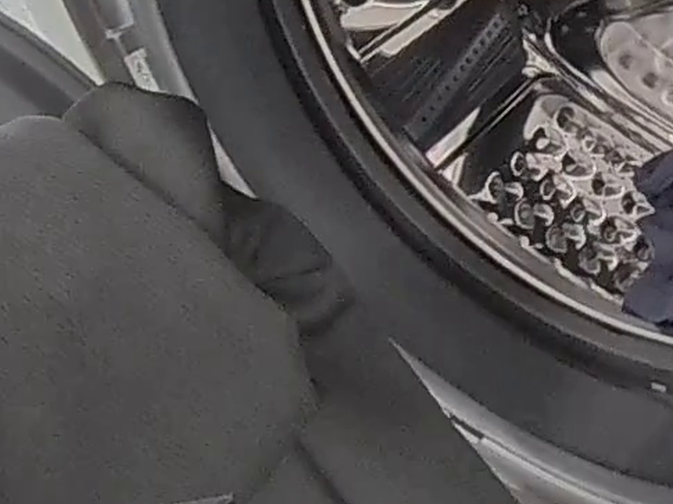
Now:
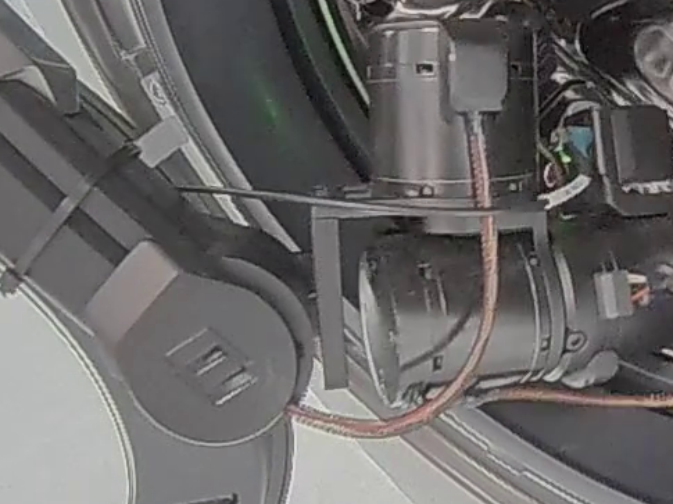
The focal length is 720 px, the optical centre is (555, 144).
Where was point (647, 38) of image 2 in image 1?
[614, 34]
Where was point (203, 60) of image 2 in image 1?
[186, 37]
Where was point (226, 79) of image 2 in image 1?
[209, 57]
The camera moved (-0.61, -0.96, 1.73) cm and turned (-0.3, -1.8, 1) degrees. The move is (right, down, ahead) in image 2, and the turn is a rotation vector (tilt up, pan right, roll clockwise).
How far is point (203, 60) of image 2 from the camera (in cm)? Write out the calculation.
Same point in image 1: (186, 37)
Lens distortion: too large to triangulate
Estimated depth ~ 25.5 cm
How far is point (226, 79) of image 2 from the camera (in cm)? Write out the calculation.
Same point in image 1: (209, 57)
Lens distortion: too large to triangulate
Estimated depth ~ 26.8 cm
